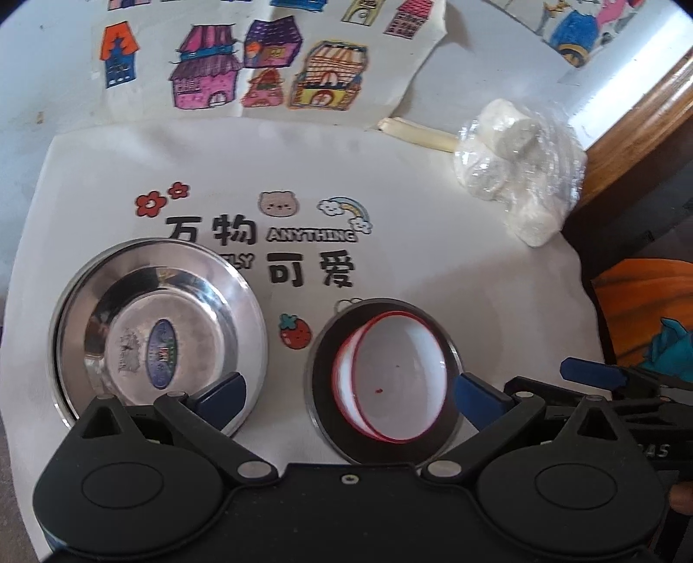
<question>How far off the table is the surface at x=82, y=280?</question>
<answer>It's 3.3 cm up.</answer>
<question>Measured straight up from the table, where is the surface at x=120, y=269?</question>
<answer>Its height is 2.8 cm.</answer>
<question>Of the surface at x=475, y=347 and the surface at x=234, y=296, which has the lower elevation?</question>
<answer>It's the surface at x=475, y=347.</answer>
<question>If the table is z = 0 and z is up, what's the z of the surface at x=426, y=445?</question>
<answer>Its height is 4.9 cm.</answer>
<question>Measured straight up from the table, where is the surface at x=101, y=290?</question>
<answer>It's 2.5 cm up.</answer>
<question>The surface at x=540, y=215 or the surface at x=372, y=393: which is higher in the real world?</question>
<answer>The surface at x=540, y=215 is higher.</answer>
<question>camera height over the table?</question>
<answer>The camera is at 24.9 cm.</answer>
